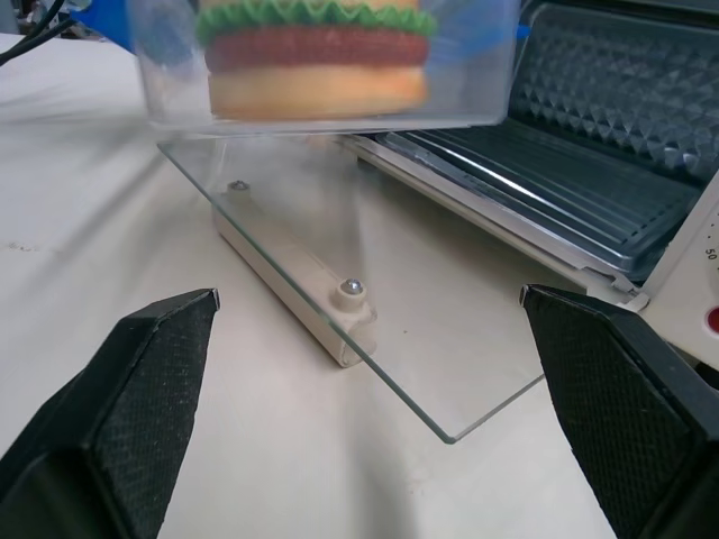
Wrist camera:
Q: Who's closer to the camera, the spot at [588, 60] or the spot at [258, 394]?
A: spot at [258, 394]
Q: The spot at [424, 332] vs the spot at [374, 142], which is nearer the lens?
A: spot at [424, 332]
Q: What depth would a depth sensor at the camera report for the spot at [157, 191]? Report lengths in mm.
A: 312
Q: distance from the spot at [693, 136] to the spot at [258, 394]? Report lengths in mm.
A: 368
